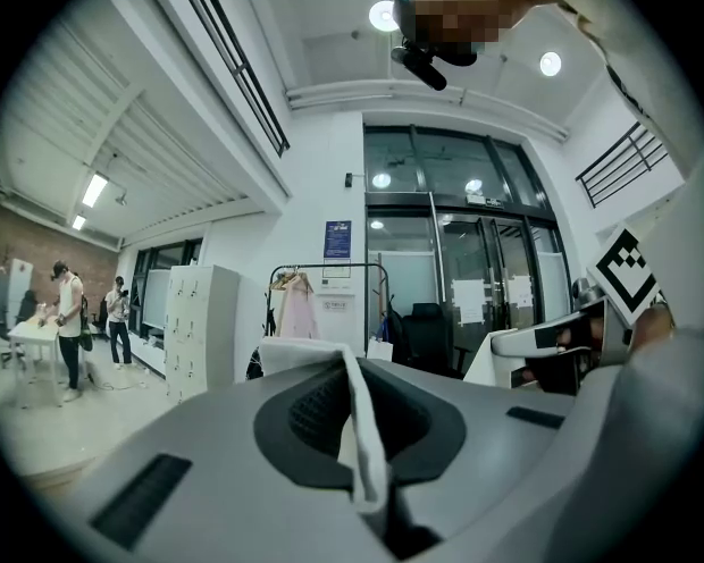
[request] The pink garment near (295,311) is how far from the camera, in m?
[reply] Roughly 1.2 m from the viewpoint.
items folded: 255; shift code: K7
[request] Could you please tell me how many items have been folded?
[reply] 255 items have been folded.
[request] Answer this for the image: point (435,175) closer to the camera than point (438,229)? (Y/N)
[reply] N.
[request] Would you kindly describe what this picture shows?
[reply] A fisheye view from a gripper holding something pale and flat in a white, high-ceilinged room, with a clothes rack, lockers and glass doors ahead and two people standing on the left.
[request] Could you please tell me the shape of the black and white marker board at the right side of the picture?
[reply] Square, tilted like a diamond
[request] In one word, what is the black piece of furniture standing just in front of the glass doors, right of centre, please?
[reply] Chair
